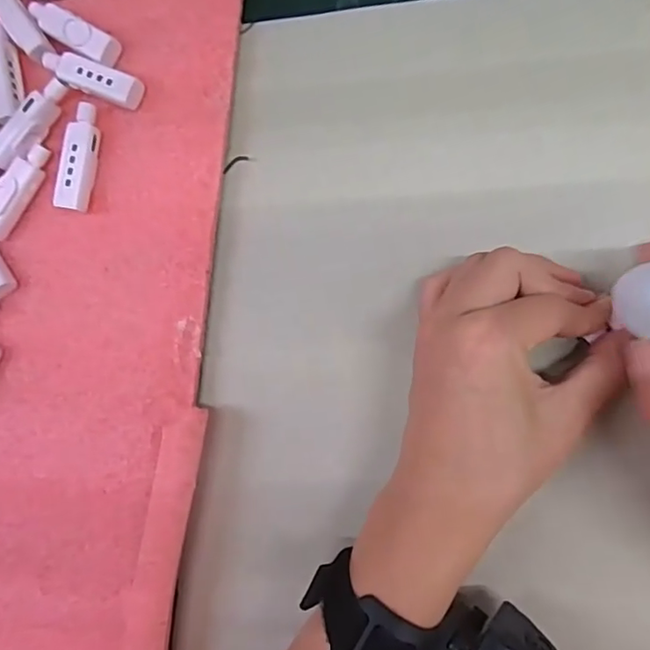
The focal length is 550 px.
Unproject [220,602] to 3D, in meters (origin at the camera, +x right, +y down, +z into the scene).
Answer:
(-0.054, 0.144, 0.287)

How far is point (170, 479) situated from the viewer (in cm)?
26.5

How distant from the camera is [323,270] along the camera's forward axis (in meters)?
0.29

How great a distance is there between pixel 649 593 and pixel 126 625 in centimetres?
24.4

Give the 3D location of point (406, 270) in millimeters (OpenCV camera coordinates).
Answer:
(42, -28, 283)

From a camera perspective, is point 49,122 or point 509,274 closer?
point 509,274

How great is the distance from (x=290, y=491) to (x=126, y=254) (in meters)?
0.15

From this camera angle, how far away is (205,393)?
0.968 feet

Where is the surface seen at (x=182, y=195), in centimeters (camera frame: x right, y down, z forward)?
(-7.4, -6.8, 28.6)

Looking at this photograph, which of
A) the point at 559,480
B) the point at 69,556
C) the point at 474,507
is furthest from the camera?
the point at 69,556

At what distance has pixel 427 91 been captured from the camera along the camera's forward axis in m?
0.28

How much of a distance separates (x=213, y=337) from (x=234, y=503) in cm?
8.8

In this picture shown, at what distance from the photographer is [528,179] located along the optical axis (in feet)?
0.90

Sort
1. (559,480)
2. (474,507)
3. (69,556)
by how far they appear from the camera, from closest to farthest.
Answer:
(474,507) → (559,480) → (69,556)

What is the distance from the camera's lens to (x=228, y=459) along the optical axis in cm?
29.2

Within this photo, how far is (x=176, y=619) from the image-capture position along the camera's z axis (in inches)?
11.40

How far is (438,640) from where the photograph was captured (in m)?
0.23

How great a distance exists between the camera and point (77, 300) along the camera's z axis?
294 millimetres

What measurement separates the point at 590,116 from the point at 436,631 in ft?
0.81

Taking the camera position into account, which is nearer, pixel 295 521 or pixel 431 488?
pixel 431 488

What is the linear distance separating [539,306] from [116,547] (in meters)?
0.23

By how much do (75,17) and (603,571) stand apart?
381mm

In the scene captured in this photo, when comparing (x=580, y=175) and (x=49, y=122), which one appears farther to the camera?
(x=49, y=122)
